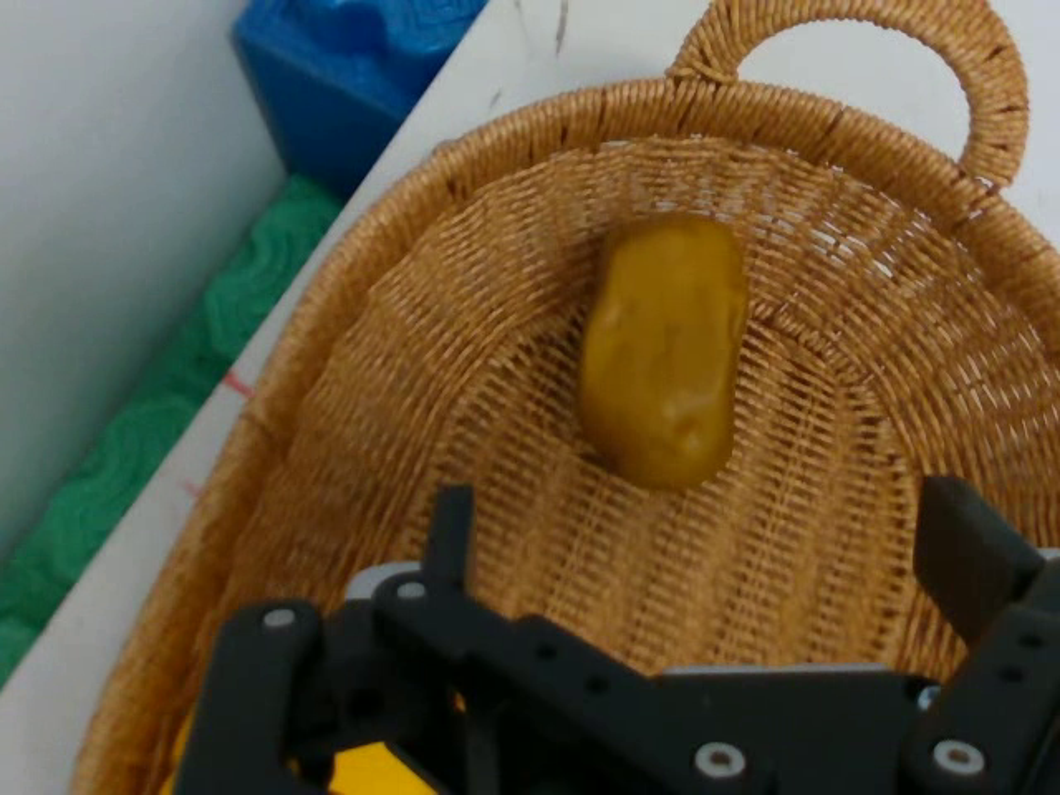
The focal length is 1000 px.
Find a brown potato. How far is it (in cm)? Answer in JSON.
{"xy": [663, 350], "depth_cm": 31.6}
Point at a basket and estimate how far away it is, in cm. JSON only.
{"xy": [414, 332], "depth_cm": 34.8}
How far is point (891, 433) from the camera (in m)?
0.36
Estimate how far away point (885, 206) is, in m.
0.34
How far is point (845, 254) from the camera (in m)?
0.36
